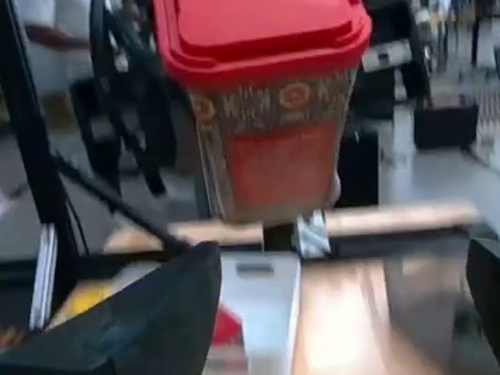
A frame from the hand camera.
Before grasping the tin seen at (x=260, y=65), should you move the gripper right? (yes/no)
no
